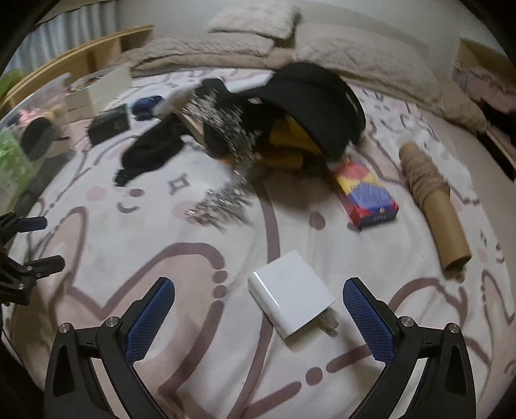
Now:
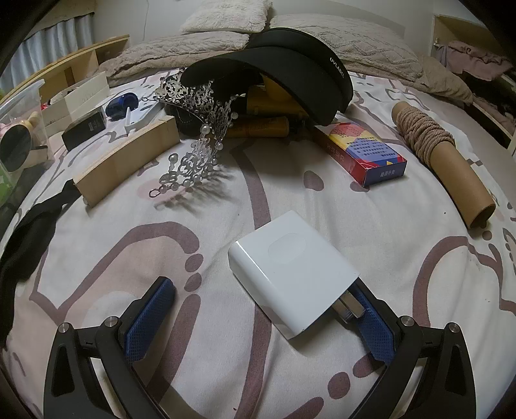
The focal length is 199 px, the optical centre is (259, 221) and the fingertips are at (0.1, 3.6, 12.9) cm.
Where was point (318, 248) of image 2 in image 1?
[310, 279]
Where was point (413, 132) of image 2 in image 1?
[413, 177]
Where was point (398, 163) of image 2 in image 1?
[390, 210]
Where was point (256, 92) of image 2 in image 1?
[279, 127]
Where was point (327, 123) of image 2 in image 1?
[337, 159]
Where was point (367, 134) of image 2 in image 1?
[370, 177]
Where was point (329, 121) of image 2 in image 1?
[339, 155]
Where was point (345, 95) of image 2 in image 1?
[357, 129]
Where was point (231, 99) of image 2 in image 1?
[256, 134]
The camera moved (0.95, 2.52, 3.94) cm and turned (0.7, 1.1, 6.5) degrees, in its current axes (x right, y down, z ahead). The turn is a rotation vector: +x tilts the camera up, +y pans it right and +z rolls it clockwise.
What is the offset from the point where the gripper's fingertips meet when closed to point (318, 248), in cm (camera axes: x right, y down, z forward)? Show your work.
Match in image 1: (310, 279)
Lens distortion: too large to triangulate
Depth: about 9.0 cm
Right of the camera = (x - centre x) * depth / focal length = (318 - 259) * 9.0 / 199 = 2.7 cm
Down from the camera = (y - centre y) * depth / focal length = (248 - 221) * 9.0 / 199 = 1.2 cm
From the fingertips = (right, down, depth) - fingertips = (2.7, 1.2, 9.0) - (0.1, 3.6, 12.9) = (2.6, -2.4, -3.9) cm
Between the fingers? no
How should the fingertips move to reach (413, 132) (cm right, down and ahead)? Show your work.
Match in image 1: (413, 177)
Lens distortion: too large to triangulate
Depth: about 16.8 cm
Right of the camera: about 18.5 cm
Down from the camera: about -10.6 cm
From the fingertips = (right, down, depth) - fingertips = (18.5, -10.6, 16.8) - (0.1, 3.6, 12.9) = (18.4, -14.2, 3.9) cm
Between the fingers? no
